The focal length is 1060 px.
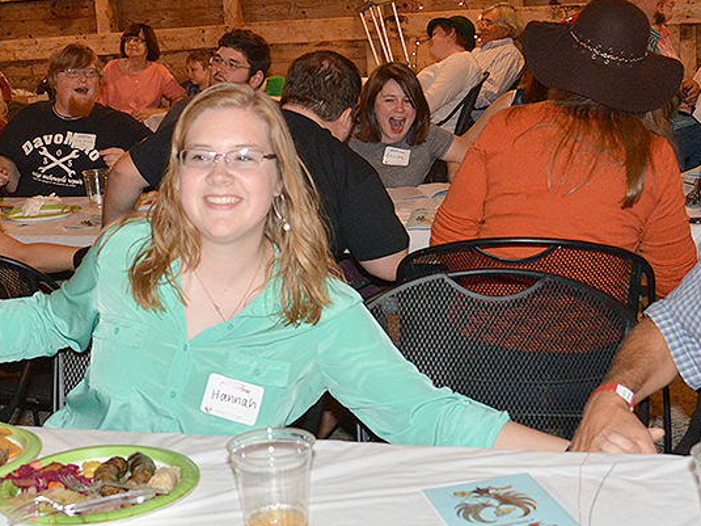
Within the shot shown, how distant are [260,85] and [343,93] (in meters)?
1.66

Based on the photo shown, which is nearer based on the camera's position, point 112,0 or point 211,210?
point 211,210

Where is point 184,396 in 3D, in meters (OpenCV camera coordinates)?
(-0.32, 0.26, 2.08)

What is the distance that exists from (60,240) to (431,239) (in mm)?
1651

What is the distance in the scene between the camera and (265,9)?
1037cm

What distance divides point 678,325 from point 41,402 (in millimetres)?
2202

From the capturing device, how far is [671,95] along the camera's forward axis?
297cm

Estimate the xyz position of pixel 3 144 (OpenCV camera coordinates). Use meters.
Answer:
(-1.78, -0.60, 5.34)

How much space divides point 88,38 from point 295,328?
915 cm

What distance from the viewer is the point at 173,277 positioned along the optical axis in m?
2.11

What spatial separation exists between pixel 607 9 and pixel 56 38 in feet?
28.6

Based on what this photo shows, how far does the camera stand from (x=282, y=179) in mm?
2149

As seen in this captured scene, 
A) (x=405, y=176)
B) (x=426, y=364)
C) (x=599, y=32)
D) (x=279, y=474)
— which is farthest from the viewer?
(x=405, y=176)

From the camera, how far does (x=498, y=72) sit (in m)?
7.36

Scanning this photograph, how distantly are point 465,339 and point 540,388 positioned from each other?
0.90 feet

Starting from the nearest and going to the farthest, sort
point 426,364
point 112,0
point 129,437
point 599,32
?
1. point 129,437
2. point 426,364
3. point 599,32
4. point 112,0

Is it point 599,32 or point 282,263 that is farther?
point 599,32

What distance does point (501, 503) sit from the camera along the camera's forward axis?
5.28ft

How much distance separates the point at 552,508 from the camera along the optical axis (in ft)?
5.19

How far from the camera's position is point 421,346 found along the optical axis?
2.47 meters

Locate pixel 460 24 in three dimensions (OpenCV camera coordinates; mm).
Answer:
(755, -1634, 7146)

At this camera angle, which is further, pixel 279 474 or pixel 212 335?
pixel 212 335

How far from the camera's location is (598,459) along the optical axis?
1.73 meters
